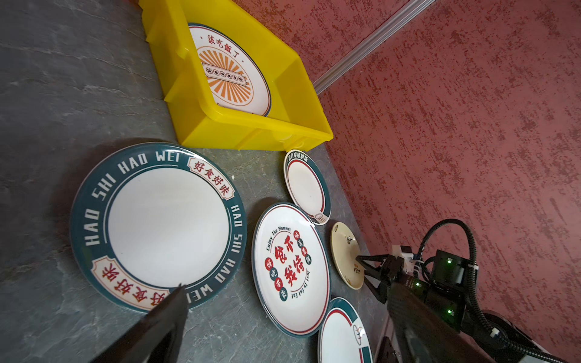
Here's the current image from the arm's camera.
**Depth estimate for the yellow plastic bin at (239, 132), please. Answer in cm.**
Approximately 30.9 cm.

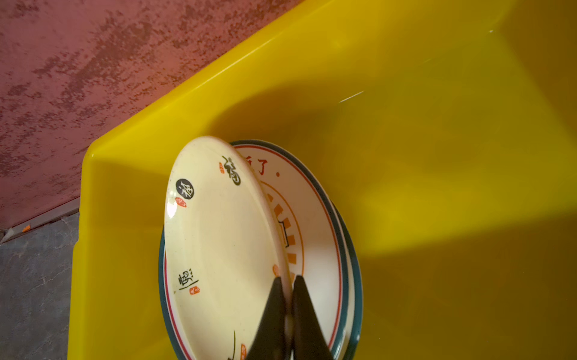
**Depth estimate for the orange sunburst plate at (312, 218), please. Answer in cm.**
Approximately 13.0 cm.

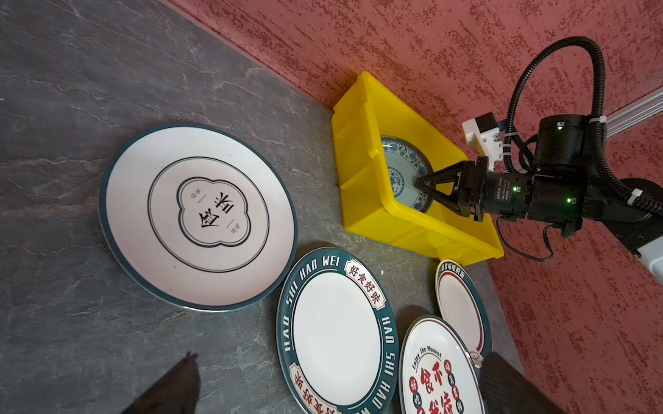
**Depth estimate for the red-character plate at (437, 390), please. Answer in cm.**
Approximately 40.0 cm.

